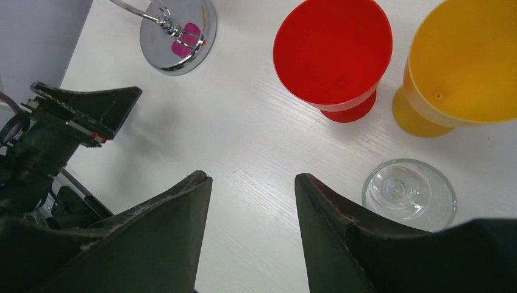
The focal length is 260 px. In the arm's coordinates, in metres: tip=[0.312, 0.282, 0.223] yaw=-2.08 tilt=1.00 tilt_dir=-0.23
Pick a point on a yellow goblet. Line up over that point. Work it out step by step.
Yellow goblet: at (456, 93)
Spot straight below the gripper: (317, 169)
Error right in the image: about 0.139 m
Error up in the image: about 0.073 m
Image right, in the arm's axes = (cos(yaw), sin(yaw)) = (cos(-2.08), sin(-2.08)) = (-0.487, -0.873)
Image up, in the arm's axes = (-sin(yaw), cos(yaw)) = (0.873, -0.487)
Move = error right * image right + error up * image up = 0.139 * (-0.487, -0.873) + 0.073 * (0.873, -0.487) = (-0.004, -0.157) m
Goal = tip + move = (0.312, 0.282) + (-0.004, -0.157) = (0.308, 0.125) m
Length of the move = sqrt((-0.004)^2 + (-0.157)^2) = 0.157 m
Lined up already (within 0.02 m)? 0.157 >= 0.02, so no
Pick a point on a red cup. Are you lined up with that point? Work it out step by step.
Red cup: at (333, 49)
Spot straight below the gripper: (317, 169)
Error right in the image: about 0.035 m
Error up in the image: about 0.110 m
Image right, in the arm's axes = (cos(yaw), sin(yaw)) = (cos(-2.08), sin(-2.08)) = (-0.487, -0.873)
Image up, in the arm's axes = (-sin(yaw), cos(yaw)) = (0.873, -0.487)
Move = error right * image right + error up * image up = 0.035 * (-0.487, -0.873) + 0.110 * (0.873, -0.487) = (0.079, -0.084) m
Goal = tip + move = (0.312, 0.282) + (0.079, -0.084) = (0.391, 0.198) m
Length of the move = sqrt(0.079^2 + (-0.084)^2) = 0.115 m
Lined up (within 0.02 m)? 0.115 >= 0.02, so no
